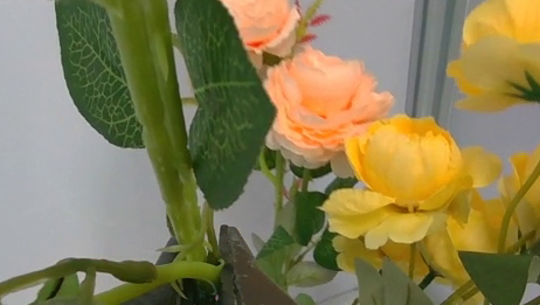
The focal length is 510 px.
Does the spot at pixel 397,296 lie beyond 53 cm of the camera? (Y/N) N.
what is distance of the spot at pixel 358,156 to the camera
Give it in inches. 9 in.
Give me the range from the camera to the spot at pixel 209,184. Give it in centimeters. 10 cm.
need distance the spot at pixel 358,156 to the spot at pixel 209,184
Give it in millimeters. 133 mm.
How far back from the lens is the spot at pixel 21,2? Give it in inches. 14 in.
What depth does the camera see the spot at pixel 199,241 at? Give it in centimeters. 12 cm.
